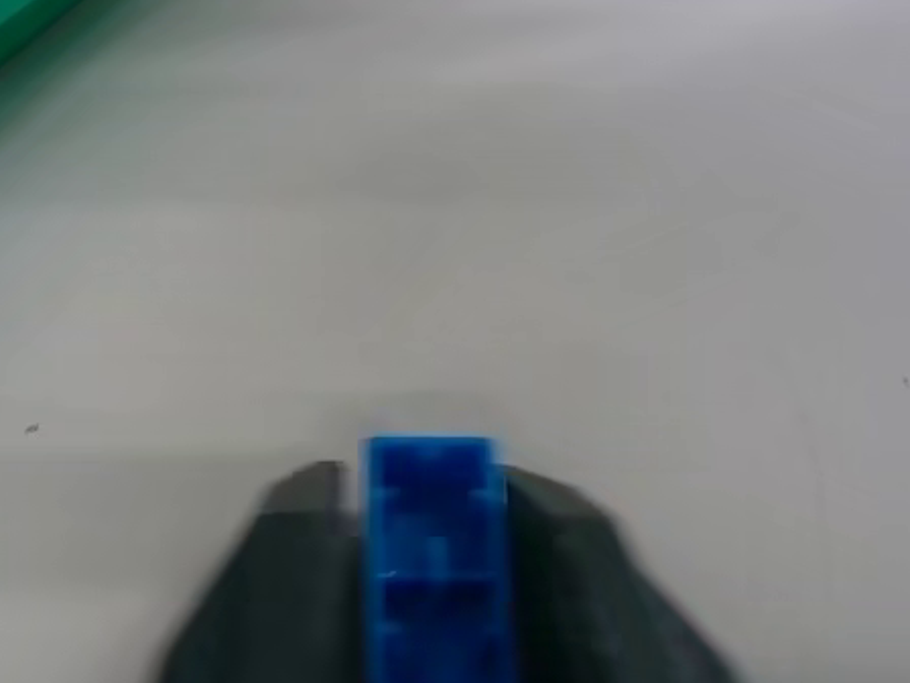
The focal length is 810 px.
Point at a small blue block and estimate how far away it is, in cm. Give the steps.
Pixel: (437, 576)
Endpoints: (368, 581), (510, 581)
Span in the image = 510 - 368 = 142 px
Actual span ≈ 1.5 cm
Depth = focal length · actual span / span in the image = 810 · 1.5 / 142 = 8.6 cm
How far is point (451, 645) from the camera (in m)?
0.08
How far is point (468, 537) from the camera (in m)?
0.09
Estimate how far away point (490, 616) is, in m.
0.08
